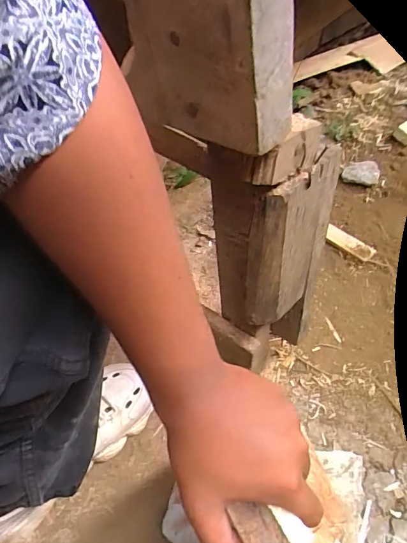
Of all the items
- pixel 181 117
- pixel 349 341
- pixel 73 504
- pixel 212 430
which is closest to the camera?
pixel 212 430

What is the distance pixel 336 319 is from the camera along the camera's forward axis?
72.5 cm

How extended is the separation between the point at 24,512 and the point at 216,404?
35.8cm

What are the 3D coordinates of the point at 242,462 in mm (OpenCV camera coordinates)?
(26, 127, 281)

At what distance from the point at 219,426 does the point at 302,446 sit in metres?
0.066

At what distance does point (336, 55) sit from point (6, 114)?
4.712 ft

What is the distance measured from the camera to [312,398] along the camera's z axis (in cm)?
62.3

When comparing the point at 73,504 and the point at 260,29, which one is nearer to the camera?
the point at 260,29

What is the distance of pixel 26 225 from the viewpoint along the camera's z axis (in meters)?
0.211

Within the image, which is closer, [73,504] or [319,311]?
[73,504]

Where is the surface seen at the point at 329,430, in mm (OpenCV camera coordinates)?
(178, 223, 594)

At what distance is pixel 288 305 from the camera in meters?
0.514

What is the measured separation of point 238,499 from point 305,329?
1.057ft

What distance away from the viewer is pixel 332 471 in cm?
48.8

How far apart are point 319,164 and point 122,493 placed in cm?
46.5

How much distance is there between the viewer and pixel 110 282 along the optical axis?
0.750 ft

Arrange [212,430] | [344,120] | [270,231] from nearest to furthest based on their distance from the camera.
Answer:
[212,430], [270,231], [344,120]

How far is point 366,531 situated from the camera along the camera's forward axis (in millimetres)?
515

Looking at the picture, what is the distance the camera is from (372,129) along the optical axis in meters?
1.064

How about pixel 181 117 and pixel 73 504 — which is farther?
pixel 73 504

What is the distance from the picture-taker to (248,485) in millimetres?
280

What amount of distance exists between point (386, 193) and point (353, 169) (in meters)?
0.089

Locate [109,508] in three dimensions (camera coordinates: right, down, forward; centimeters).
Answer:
(-11.9, 29.9, 53.3)
